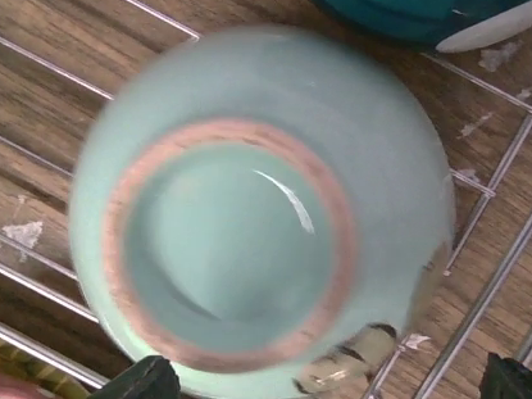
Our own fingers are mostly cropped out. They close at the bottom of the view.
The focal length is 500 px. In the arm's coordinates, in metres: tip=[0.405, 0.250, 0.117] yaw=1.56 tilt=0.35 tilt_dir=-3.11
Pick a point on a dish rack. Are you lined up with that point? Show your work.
Dish rack: pixel (35, 348)
Where the gripper would land: (330, 359)
Gap right in the image ~ -0.109 m
Gap up in the image ~ -0.025 m (measured parallel to the ground, though from here the point appears above the landing spot)
Image right, in the arm's axes = (cos(yaw), sin(yaw)) = (cos(1.56), sin(1.56)) = (0.011, 1.000)
Image up, in the arm's axes = (-sin(yaw), cos(yaw)) = (-1.000, 0.011)
Move = gap right * image right + gap up * image up = -0.109 * (0.011, 1.000) + (-0.025) * (-1.000, 0.011) = (0.024, -0.109) m
New position = tip + move = (0.405, 0.250) + (0.024, -0.109) = (0.429, 0.141) m
Distance to move = sqrt(0.024**2 + (-0.109)**2) = 0.112 m
Lined up (within 0.02 m)? 0.112 >= 0.02, so no
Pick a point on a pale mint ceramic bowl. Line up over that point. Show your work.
Pale mint ceramic bowl: pixel (263, 212)
Where the gripper would land: (330, 359)
Gap right in the image ~ -0.014 m
Gap up in the image ~ 0.032 m
Image right, in the arm's axes = (cos(yaw), sin(yaw)) = (cos(1.56), sin(1.56)) = (0.011, 1.000)
Image up, in the arm's axes = (-sin(yaw), cos(yaw)) = (-1.000, 0.011)
Move = gap right * image right + gap up * image up = -0.014 * (0.011, 1.000) + 0.032 * (-1.000, 0.011) = (-0.032, -0.014) m
New position = tip + move = (0.405, 0.250) + (-0.032, -0.014) = (0.373, 0.236) m
Distance to move = sqrt((-0.032)**2 + (-0.014)**2) = 0.035 m
Lined up before the move (within 0.02 m)? 0.035 >= 0.02, so no
